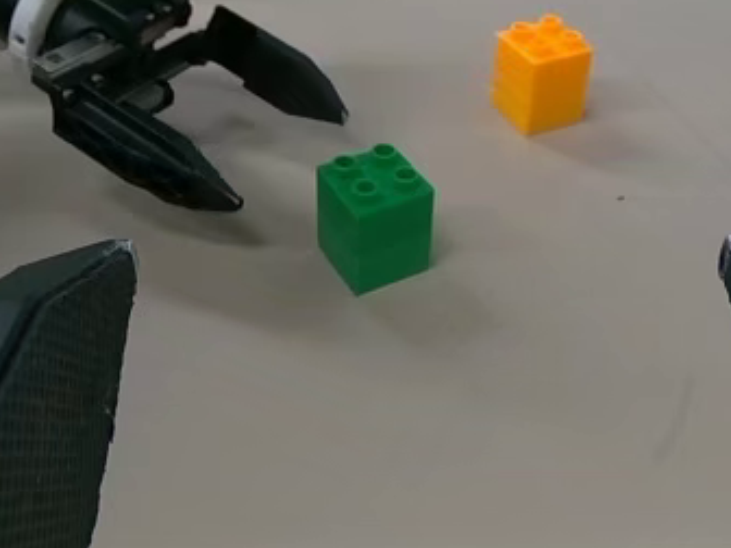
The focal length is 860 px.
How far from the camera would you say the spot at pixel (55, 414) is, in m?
Seen from the camera, the spot at pixel (55, 414) lies at a depth of 0.077 metres.
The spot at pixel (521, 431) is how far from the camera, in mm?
The distance from the camera to the spot at pixel (521, 431) is 262 millimetres.
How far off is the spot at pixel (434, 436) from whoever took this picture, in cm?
Measured from the camera, the spot at pixel (434, 436) is 26.1 centimetres away.
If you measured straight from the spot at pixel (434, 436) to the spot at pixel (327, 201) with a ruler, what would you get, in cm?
The vector from the spot at pixel (434, 436) to the spot at pixel (327, 201) has a length of 9.0 centimetres.
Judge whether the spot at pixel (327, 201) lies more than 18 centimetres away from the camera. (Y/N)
Y.
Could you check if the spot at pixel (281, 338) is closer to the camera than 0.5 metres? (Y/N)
Y.
